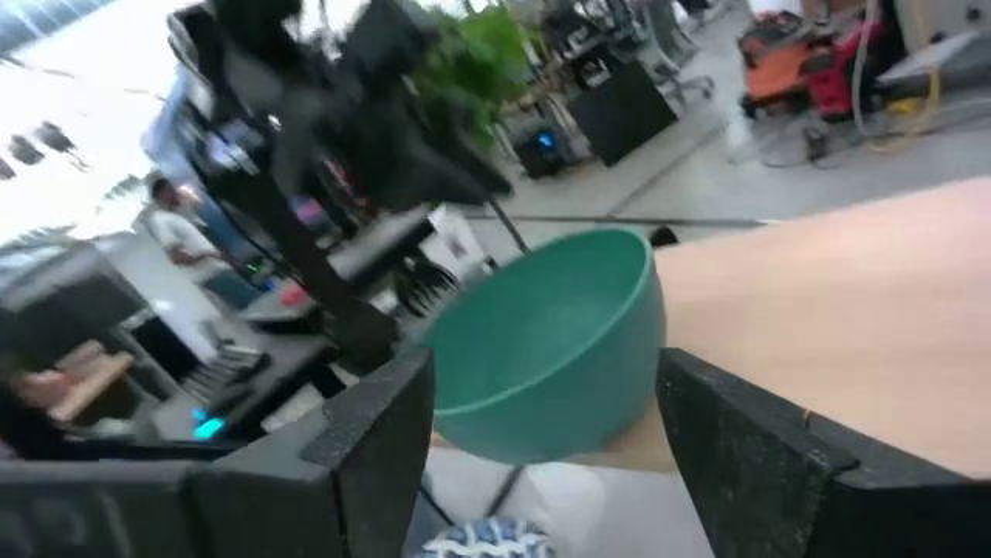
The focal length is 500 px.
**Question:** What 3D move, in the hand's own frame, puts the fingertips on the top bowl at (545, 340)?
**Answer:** right: 1.6 centimetres, down: 9.2 centimetres and forward: 19.1 centimetres

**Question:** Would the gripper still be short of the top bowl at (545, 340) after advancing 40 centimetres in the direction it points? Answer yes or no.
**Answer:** no

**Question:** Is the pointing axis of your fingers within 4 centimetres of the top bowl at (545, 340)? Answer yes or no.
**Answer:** no

